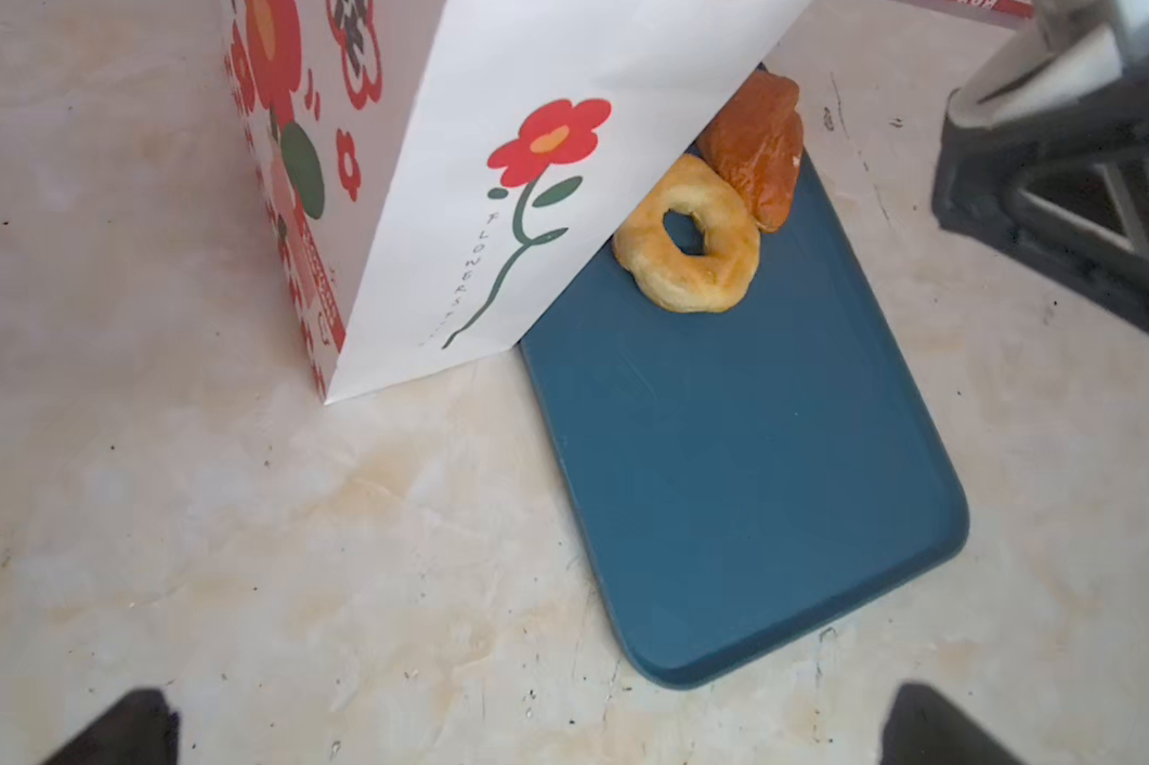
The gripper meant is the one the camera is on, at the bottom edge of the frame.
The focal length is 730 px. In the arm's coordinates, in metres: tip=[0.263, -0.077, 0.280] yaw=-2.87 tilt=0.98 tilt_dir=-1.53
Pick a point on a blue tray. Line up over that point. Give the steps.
Blue tray: at (756, 464)
Where the gripper would land: (330, 724)
Gap right in the picture ≈ 0.236 m
Gap up in the picture ≈ 0.126 m
Picture right, in the arm's axes = (cos(yaw), sin(yaw)) = (cos(-2.87), sin(-2.87)) = (-0.963, -0.268)
Picture up, in the arm's axes = (-sin(yaw), cos(yaw)) = (0.268, -0.963)
Move = gap right × picture right + gap up × picture up = 0.236 × (-0.963, -0.268) + 0.126 × (0.268, -0.963) = (-0.193, -0.185) m
Goal = tip + move = (0.263, -0.077) + (-0.193, -0.185) = (0.070, -0.262) m
Distance to move = √((-0.193)² + (-0.185)²) = 0.267 m
Lined up before moving (within 0.02 m)? 0.267 ≥ 0.02, so no
